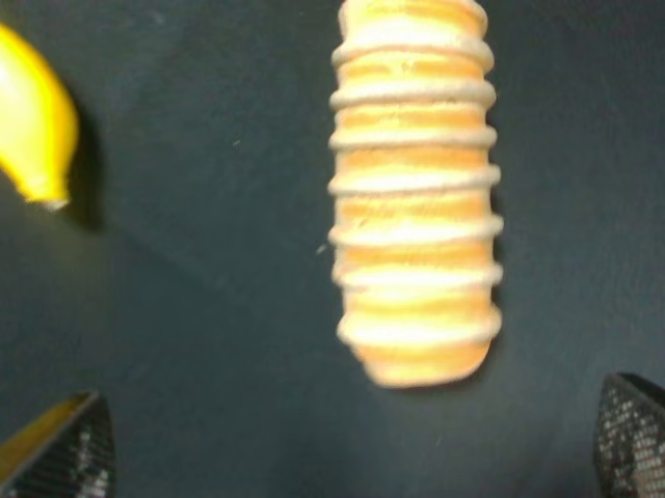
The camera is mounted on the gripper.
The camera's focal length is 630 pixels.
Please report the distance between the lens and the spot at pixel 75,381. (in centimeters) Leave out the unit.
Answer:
25.2
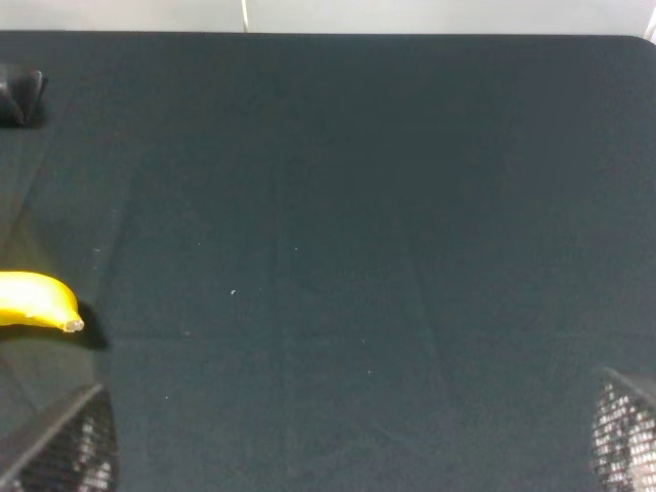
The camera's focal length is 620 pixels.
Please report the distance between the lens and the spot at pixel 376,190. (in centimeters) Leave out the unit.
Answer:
51.2
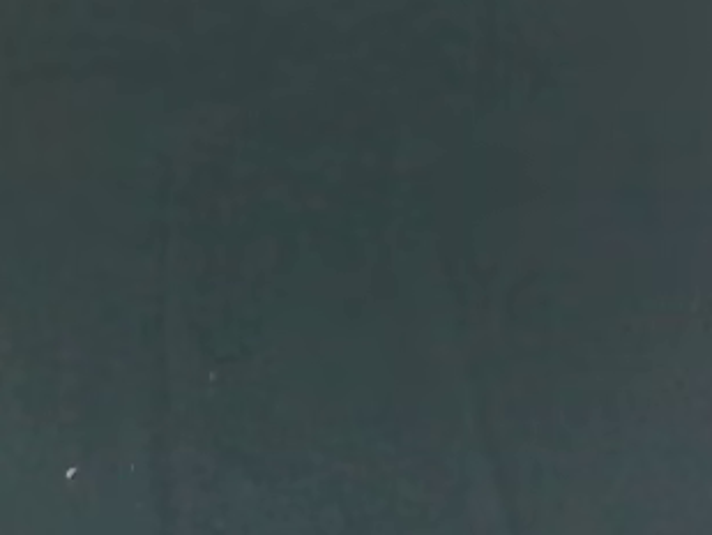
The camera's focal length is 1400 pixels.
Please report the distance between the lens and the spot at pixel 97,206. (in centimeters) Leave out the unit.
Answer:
52.1
